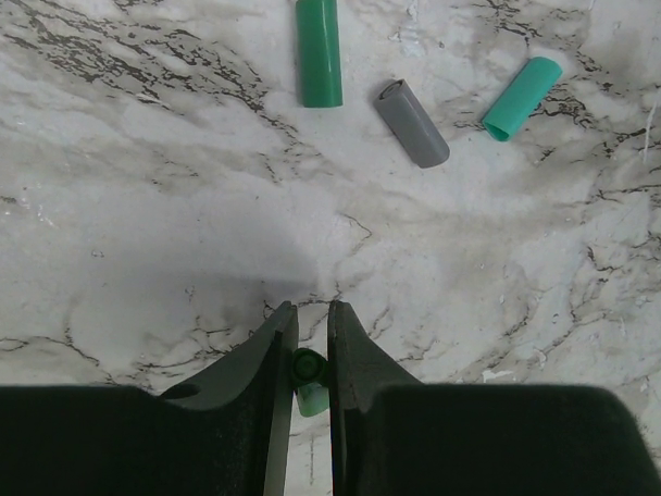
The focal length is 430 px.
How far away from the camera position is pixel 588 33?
0.163 m

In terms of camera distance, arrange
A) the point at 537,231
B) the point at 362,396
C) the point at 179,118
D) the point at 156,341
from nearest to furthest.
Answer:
the point at 362,396 → the point at 179,118 → the point at 156,341 → the point at 537,231

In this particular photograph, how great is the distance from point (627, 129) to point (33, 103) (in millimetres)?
223

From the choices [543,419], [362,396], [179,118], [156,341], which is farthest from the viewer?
[156,341]

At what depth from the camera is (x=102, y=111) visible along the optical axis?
121mm

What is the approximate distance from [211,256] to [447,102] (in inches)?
3.93

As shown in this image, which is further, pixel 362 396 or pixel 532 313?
pixel 532 313

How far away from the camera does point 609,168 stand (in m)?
0.190

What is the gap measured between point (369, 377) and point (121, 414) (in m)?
0.055

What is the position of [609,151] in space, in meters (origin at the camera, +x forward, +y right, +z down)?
(0.187, 0.124, -0.043)

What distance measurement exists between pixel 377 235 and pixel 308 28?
0.075m

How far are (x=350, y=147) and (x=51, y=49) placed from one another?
9.0cm

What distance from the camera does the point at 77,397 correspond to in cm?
3.3

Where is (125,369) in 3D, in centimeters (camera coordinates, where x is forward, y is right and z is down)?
(15.0, -7.3, 4.3)

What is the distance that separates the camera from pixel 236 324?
15.8 centimetres

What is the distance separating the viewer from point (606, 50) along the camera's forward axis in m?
0.168

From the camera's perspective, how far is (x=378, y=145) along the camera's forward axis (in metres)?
0.151

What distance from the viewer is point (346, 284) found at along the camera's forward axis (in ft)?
0.549

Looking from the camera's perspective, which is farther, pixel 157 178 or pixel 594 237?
pixel 594 237

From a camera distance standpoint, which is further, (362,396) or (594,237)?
(594,237)

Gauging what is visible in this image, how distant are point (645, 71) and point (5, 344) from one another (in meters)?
0.261

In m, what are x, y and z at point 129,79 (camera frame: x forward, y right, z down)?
(0.121, -0.057, -0.047)

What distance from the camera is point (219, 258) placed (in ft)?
0.483
